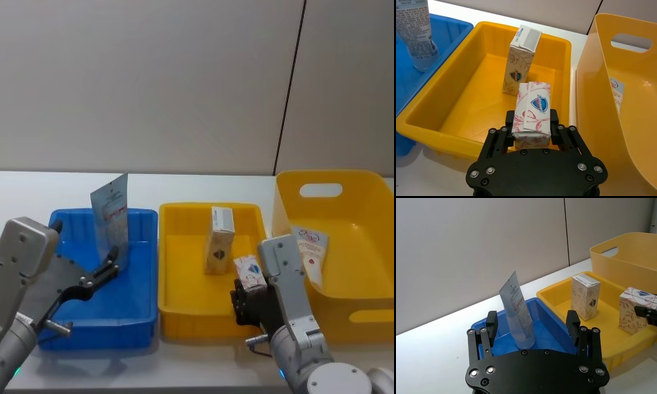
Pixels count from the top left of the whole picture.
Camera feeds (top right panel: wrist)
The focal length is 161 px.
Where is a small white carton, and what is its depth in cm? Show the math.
Position in the image: (532, 112)
Endpoints: (514, 115), (549, 115)
Apparent size = 549 - 514 = 35 px
Actual size ≈ 3.4 cm
Depth = focal length × actual size / apparent size = 161 × 3.4 / 35 = 15.6 cm
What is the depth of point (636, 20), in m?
0.261
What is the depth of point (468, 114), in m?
0.249
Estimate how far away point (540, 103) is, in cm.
15.6
